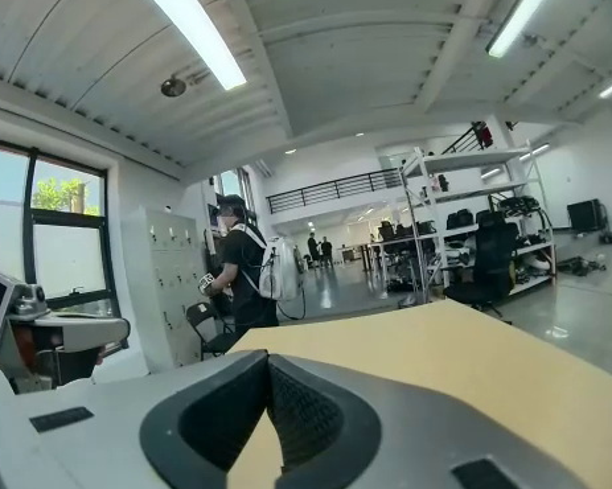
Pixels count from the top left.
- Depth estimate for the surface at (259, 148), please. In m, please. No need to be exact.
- 2.5 metres
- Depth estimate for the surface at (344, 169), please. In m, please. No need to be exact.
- 4.7 metres
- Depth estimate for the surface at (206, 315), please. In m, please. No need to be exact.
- 1.7 metres
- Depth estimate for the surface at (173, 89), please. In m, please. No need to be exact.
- 1.0 metres
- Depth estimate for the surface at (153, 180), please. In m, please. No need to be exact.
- 2.2 metres
